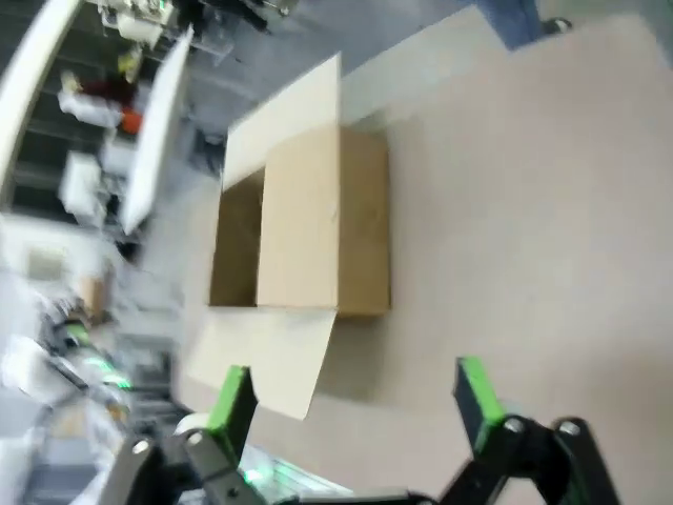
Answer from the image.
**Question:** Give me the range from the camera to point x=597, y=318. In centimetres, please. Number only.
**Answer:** 30.4

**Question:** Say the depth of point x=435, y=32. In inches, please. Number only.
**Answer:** 19.0

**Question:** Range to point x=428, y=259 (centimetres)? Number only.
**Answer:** 45.8

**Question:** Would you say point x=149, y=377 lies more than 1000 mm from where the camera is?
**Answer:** Yep

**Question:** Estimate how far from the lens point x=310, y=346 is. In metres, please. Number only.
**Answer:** 0.426

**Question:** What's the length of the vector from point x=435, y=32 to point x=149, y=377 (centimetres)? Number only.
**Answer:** 225.7

